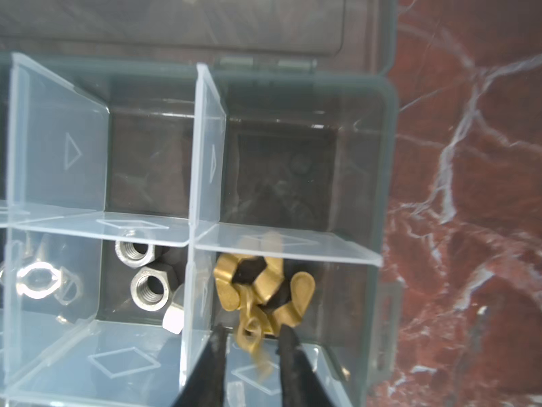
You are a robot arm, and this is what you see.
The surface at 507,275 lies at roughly 151 mm from the camera.
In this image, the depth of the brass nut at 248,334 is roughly 127 mm.
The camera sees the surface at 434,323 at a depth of 151 mm.
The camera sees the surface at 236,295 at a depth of 127 mm.
